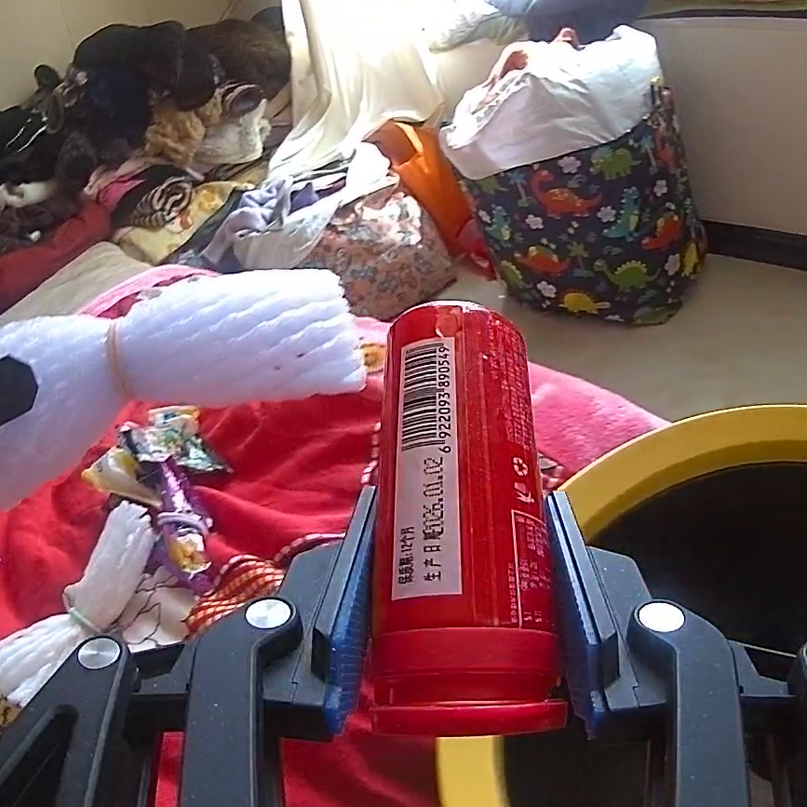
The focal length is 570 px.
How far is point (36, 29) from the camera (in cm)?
154.3
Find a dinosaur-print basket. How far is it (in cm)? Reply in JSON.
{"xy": [595, 231], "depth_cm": 110.9}
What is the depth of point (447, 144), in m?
1.163
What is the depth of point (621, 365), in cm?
115.8
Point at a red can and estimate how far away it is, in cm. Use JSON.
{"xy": [465, 605], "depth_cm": 8.6}
